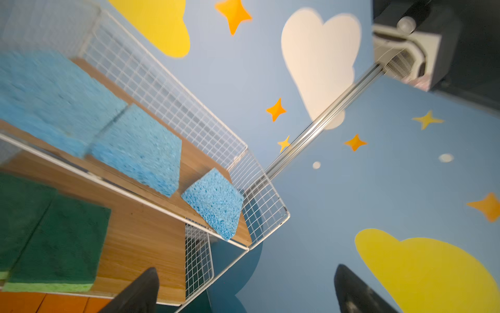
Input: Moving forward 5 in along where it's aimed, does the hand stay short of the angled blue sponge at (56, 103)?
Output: No
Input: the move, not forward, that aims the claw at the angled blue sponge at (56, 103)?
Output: 5.8 in to the left / 2.6 in up
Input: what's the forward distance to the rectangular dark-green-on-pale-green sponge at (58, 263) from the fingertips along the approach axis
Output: 2.7 in
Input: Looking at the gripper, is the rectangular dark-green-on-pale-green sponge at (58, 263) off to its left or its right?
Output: Left
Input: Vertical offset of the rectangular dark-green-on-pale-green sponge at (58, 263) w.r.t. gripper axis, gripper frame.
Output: 3.8 in down
